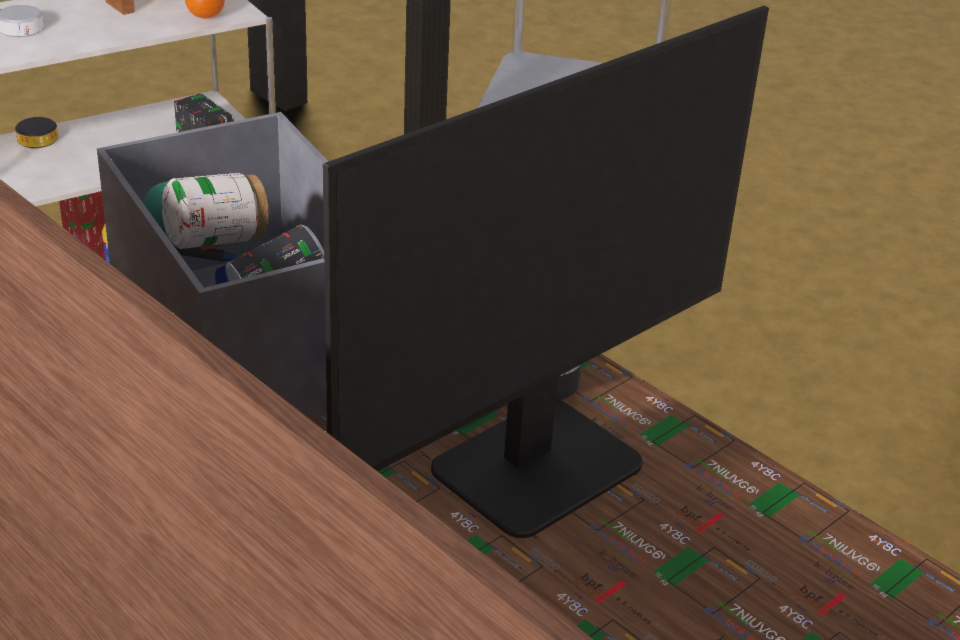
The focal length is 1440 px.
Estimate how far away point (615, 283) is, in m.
1.66
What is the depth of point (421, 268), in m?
1.42
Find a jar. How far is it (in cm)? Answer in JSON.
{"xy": [214, 209], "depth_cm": 177.6}
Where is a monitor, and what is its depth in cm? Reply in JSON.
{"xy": [530, 264], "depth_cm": 153.4}
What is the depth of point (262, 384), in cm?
117.1
